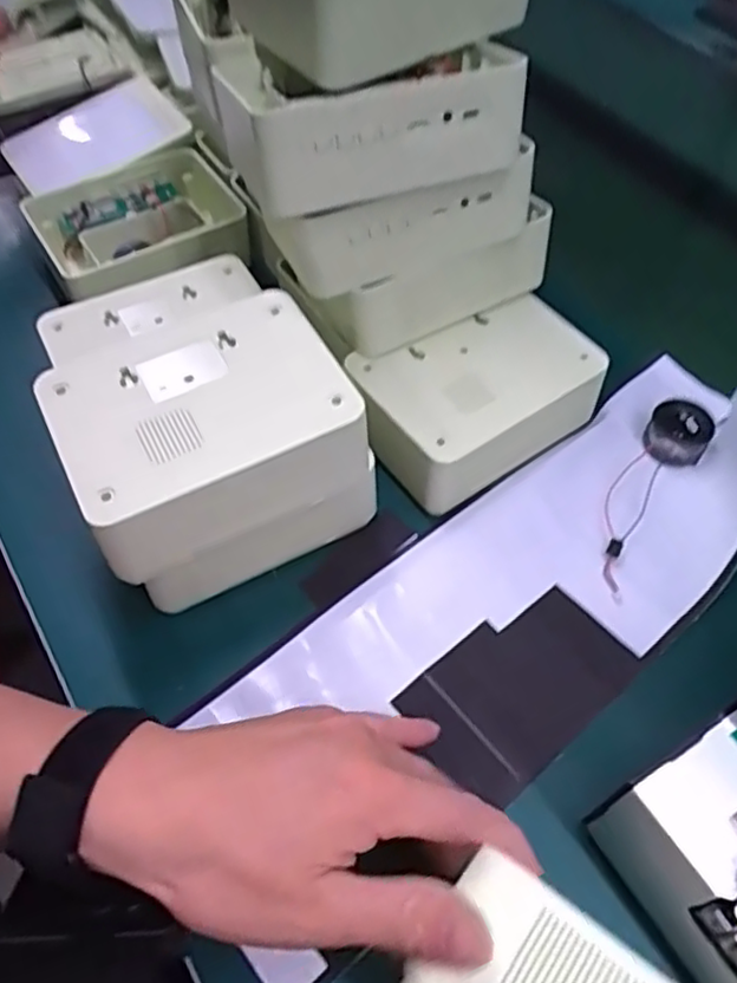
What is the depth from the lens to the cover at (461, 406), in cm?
47.4
